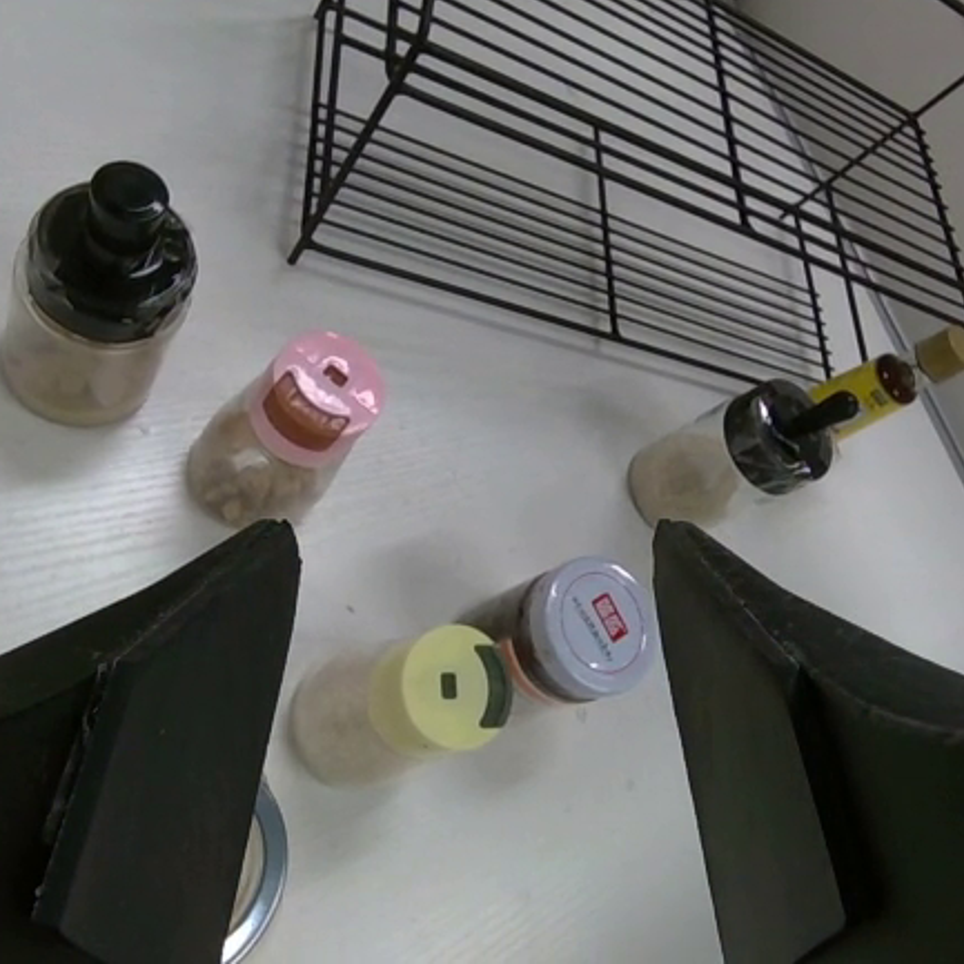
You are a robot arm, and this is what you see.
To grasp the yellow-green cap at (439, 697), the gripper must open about five centimetres.
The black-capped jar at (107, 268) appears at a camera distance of thirty-one centimetres.
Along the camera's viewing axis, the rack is sixty-five centimetres out.
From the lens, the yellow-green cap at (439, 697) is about thirty-two centimetres away.
